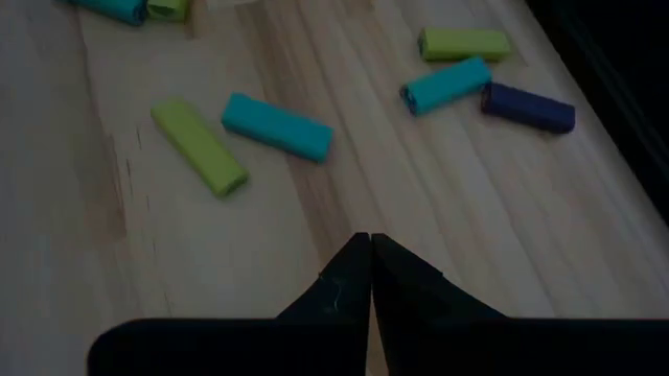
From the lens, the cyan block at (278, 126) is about 23.5 cm away.
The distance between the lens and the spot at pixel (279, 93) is 25.8 cm.
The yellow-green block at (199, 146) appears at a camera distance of 22.3 cm.
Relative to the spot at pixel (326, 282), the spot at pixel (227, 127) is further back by 16.8 cm.
